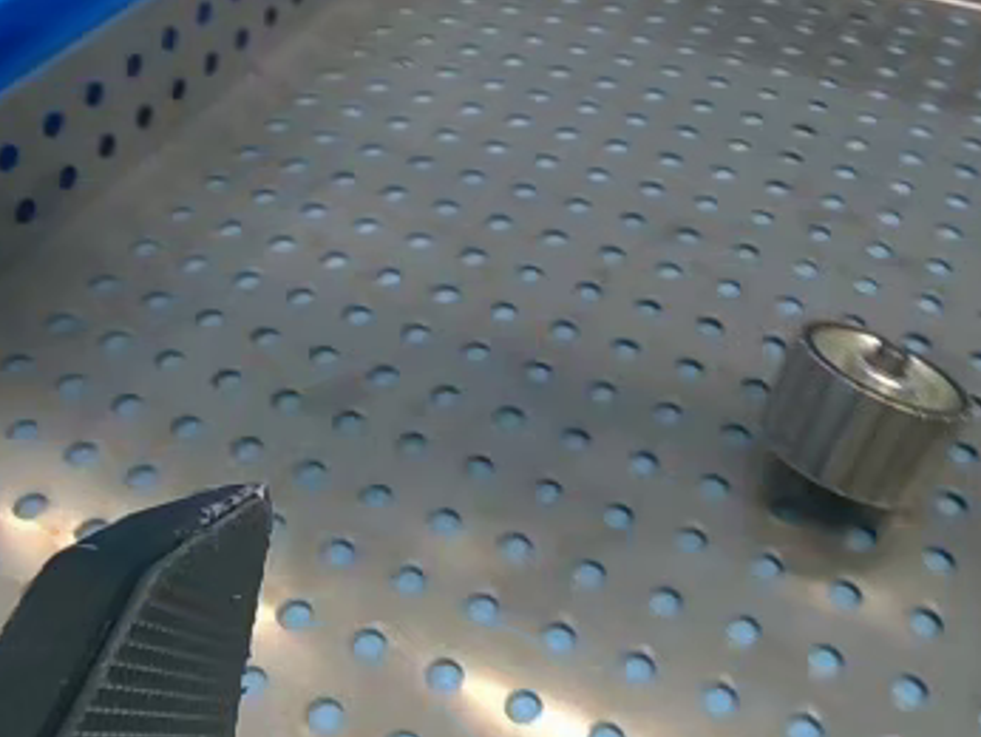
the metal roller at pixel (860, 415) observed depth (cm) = 23.6
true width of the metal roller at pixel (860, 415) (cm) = 3.7
